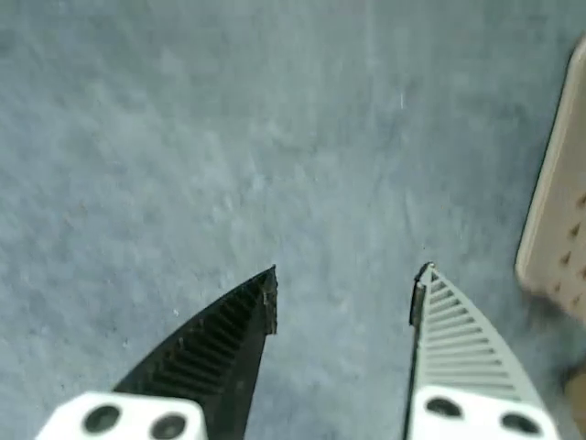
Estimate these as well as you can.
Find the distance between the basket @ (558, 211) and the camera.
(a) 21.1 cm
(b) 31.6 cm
a
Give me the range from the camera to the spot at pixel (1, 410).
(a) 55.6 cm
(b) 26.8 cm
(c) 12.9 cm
b
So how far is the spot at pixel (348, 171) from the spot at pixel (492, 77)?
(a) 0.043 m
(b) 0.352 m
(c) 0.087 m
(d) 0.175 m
c
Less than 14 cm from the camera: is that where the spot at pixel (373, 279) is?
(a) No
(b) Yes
a
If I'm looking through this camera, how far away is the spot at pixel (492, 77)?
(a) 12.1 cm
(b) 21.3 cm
b
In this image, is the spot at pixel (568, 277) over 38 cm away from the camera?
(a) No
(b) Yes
a
